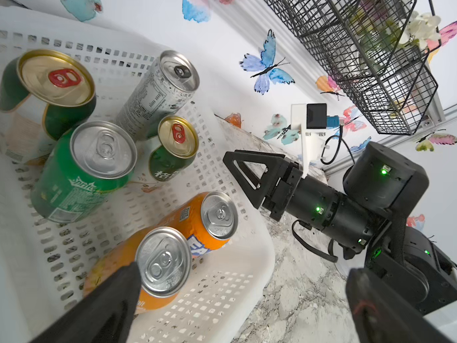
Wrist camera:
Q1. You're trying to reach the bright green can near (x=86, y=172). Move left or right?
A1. left

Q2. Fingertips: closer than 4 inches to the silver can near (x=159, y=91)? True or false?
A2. False.

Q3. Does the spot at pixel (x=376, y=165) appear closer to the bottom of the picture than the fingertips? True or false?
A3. False.

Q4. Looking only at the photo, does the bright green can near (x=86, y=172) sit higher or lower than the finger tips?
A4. Higher.

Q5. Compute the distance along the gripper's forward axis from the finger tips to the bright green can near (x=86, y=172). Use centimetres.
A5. 9.3

